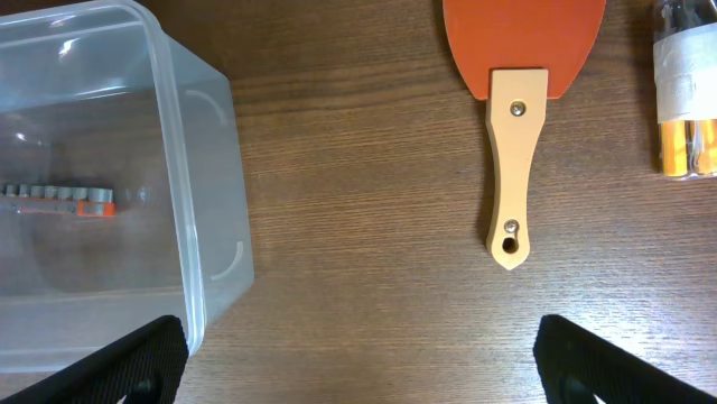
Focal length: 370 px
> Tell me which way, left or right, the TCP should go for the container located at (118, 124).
Left.
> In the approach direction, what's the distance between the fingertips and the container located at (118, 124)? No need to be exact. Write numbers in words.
Twenty-two centimetres.
